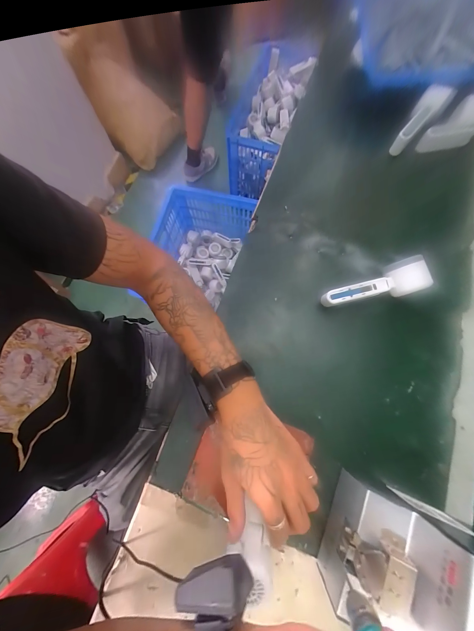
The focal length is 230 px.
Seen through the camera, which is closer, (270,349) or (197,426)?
(197,426)

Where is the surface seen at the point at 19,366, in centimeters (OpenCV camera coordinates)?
(-20.6, 4.9, 21.8)

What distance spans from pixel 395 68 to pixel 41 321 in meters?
0.760

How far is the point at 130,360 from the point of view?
447 millimetres

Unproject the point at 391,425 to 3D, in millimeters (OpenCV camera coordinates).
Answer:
(232, 166, 346)

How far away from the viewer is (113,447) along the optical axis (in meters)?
0.439

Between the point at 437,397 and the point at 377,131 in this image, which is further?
the point at 377,131

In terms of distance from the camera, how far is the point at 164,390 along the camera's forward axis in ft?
1.643

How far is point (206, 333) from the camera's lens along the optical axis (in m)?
0.305

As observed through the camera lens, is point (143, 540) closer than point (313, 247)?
Yes

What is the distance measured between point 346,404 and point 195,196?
0.813m

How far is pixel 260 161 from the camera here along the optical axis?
93.5 centimetres

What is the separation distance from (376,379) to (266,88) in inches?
42.42

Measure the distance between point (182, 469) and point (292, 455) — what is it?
0.179 meters

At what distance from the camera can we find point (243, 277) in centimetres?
43.7

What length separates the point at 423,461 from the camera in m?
0.333

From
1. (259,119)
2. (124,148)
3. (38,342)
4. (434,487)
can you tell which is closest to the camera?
(38,342)

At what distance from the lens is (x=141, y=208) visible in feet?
4.220

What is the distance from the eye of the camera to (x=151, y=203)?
121.1cm

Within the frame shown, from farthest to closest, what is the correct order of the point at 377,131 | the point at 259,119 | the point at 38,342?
the point at 259,119 > the point at 377,131 > the point at 38,342

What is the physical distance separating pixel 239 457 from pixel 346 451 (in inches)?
7.31

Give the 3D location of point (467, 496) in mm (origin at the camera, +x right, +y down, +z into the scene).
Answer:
(322, 253, 321)

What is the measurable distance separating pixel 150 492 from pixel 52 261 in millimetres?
336
